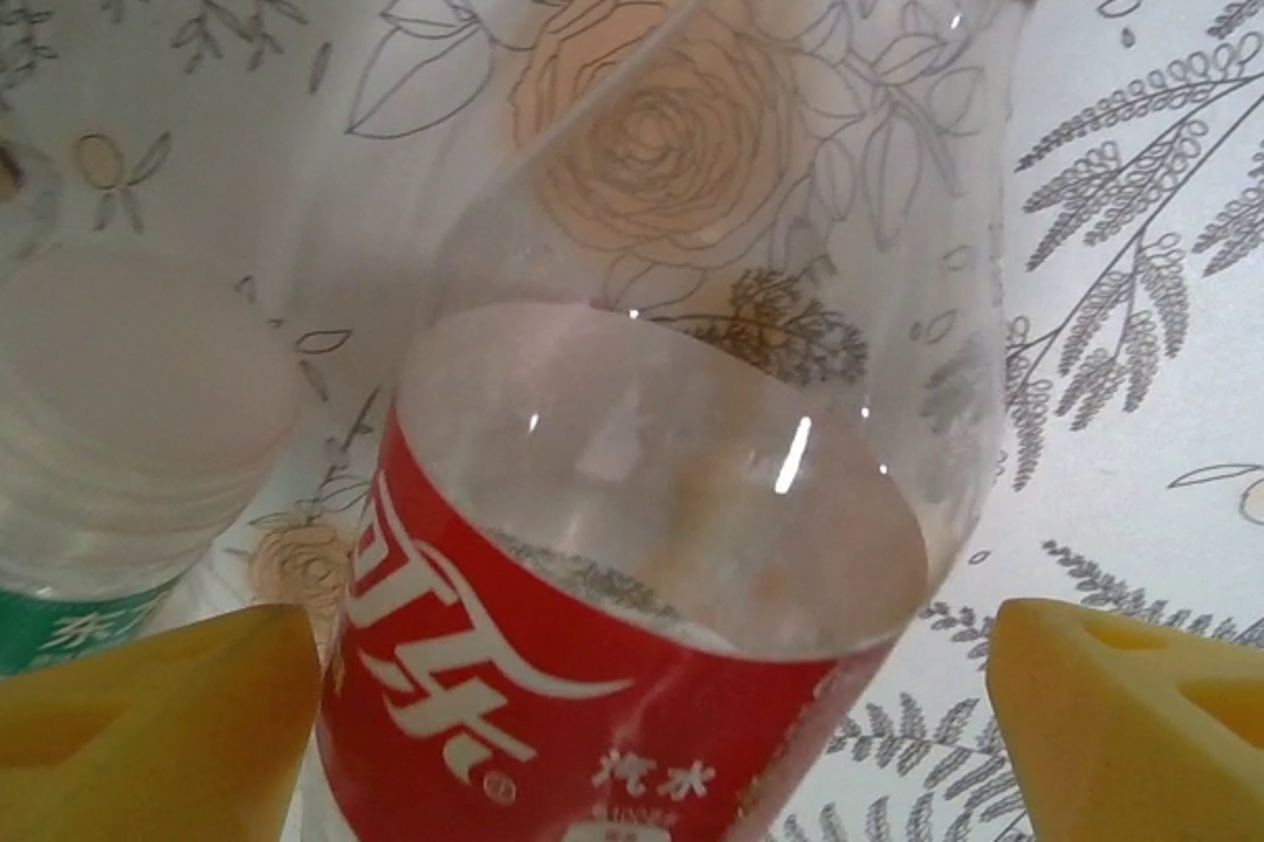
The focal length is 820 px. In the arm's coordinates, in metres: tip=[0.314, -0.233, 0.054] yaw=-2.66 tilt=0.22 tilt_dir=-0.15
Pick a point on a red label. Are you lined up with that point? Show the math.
Red label: at (497, 711)
Where the gripper would land: (652, 640)
Offset right in the image ≈ -0.010 m
Offset up in the image ≈ 0.009 m (as if seen from straight overhead; perspective puts the point's pixel below the landing spot)
Image right, in the arm's axes = (cos(yaw), sin(yaw)) = (cos(-2.66), sin(-2.66)) = (-0.886, -0.463)
Image up, in the arm's axes = (-sin(yaw), cos(yaw)) = (0.463, -0.886)
Move = offset right × image right + offset up × image up = -0.010 × (-0.886, -0.463) + 0.009 × (0.463, -0.886) = (0.013, -0.003) m
Target = tip + move = (0.314, -0.233) + (0.013, -0.003) = (0.327, -0.236) m
Length of the move = √(0.013² + (-0.003)²) = 0.013 m
Lined up (within 0.02 m)? 0.013 < 0.02, so yes
